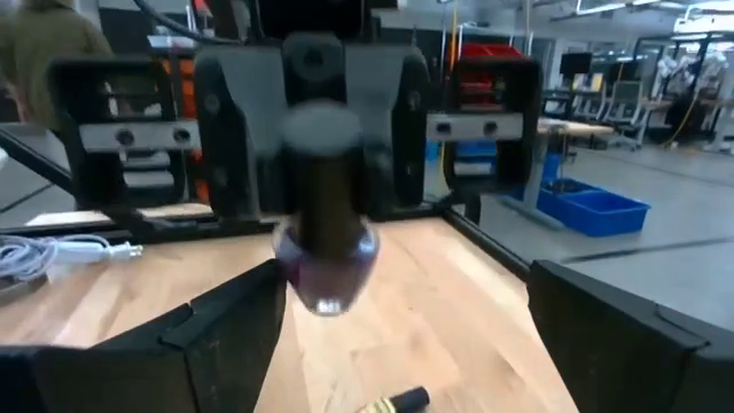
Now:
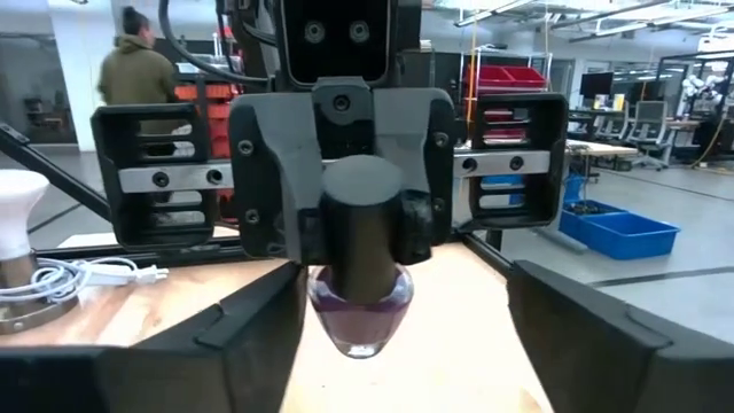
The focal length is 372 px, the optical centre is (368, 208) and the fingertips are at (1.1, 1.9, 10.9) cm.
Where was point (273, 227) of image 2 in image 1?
[242, 189]
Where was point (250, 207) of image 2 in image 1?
[217, 165]
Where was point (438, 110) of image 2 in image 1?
[411, 69]
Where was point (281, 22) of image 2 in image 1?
out of view
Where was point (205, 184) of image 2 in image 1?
[172, 142]
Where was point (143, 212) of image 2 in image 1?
[107, 173]
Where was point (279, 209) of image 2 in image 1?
[245, 167]
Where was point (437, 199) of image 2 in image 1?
[409, 161]
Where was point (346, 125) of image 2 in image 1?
[317, 81]
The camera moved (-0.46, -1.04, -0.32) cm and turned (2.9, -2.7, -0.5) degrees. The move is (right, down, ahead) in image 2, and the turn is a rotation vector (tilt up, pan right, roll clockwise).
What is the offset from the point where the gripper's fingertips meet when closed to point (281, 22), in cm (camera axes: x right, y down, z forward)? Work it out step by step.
In image 1: out of view, so can't triangulate
Depth ≈ 15.1 cm
Right of the camera = (x − centre x) × depth ÷ focal length = (281 − 368) × 15.1 ÷ 372 = -3.5 cm
Down from the camera = (y − centre y) × depth ÷ focal length = (22 − 208) × 15.1 ÷ 372 = -7.5 cm
From the fingertips = (right, down, depth) − fingertips = (-3.5, -7.5, 15.1) − (1.1, 1.9, 10.9) = (-4.6, -9.4, 4.2) cm
Between the fingers? no
